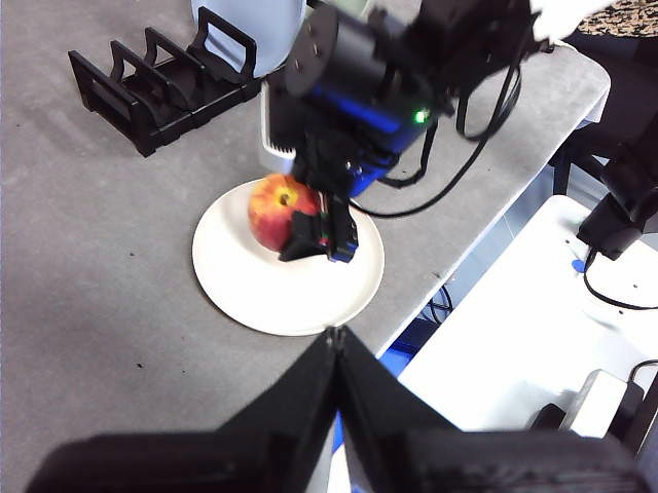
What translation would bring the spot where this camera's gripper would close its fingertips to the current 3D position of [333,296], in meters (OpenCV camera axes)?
(-0.004, 0.021, 0.356)

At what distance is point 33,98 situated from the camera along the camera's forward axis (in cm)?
58.7

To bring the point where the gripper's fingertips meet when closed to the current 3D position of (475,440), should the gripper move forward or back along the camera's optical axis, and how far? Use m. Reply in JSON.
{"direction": "back", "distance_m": 0.068}

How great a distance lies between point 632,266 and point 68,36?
32.07 inches

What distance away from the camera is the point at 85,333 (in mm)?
428

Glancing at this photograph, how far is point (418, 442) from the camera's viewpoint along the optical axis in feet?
0.181

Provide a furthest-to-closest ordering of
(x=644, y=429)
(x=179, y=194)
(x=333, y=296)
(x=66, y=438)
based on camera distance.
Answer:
(x=179, y=194)
(x=333, y=296)
(x=66, y=438)
(x=644, y=429)

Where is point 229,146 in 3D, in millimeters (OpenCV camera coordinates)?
(-135, -128, 590)

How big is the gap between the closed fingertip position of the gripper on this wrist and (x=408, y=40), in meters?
0.252

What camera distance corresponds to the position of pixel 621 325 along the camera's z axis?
0.521 m

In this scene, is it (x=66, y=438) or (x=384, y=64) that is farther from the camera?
(x=66, y=438)

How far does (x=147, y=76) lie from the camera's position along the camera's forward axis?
0.555m

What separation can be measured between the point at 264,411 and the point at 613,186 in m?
0.538

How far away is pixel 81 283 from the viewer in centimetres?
45.5

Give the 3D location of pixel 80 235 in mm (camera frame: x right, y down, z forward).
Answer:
(-265, -12, 485)

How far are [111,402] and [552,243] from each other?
50.6 cm

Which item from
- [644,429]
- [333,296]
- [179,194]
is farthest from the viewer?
[179,194]

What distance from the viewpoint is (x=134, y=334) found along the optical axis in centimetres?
43.4

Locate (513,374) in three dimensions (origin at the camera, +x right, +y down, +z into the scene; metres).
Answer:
(0.176, 0.127, 0.467)

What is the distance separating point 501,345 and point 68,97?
600 millimetres

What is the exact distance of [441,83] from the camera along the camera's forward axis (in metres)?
0.321

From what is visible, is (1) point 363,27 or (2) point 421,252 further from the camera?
(2) point 421,252

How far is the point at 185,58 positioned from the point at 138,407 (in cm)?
40.4

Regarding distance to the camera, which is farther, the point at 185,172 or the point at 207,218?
the point at 185,172

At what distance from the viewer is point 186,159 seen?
56.7 centimetres

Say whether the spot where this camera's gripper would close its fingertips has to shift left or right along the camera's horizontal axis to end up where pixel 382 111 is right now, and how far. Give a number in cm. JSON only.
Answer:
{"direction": "right", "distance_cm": 3.1}

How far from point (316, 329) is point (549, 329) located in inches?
9.98
